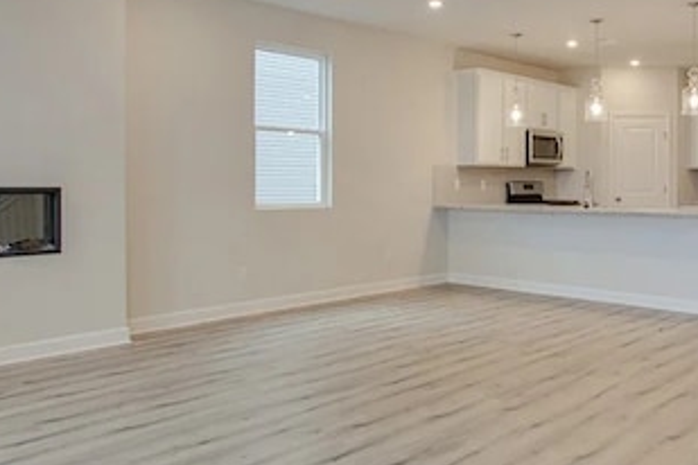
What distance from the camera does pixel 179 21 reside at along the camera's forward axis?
566cm

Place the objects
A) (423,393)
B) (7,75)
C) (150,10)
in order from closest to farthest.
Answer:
(423,393) < (7,75) < (150,10)

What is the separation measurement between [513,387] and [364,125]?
146 inches

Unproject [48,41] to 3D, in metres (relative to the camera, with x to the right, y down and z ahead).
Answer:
(-1.96, -1.27, 4.77)

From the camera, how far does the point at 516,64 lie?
8.65 m

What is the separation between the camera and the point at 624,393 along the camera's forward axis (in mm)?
3744

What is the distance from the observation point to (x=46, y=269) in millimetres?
4866

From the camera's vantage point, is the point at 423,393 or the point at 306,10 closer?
the point at 423,393

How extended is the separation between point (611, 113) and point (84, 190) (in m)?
6.70

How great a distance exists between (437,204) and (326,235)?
5.28 feet

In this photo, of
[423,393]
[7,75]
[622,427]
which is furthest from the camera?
[7,75]

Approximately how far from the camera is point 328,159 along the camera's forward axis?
6747mm

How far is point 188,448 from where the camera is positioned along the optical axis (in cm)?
319

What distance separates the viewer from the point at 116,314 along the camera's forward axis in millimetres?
5179

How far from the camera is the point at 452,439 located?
318 cm

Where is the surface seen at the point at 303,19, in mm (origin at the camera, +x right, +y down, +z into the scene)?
(-402, -1970, 6451)

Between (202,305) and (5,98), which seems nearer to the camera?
(5,98)

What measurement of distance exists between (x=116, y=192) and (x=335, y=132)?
7.60ft

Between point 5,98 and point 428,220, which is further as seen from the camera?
point 428,220

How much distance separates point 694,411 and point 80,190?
13.2 ft

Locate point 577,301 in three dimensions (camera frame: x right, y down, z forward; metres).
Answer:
(2.16, 0.64, 6.54)

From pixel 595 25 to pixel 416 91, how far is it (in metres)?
1.94

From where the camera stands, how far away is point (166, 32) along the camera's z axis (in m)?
5.58
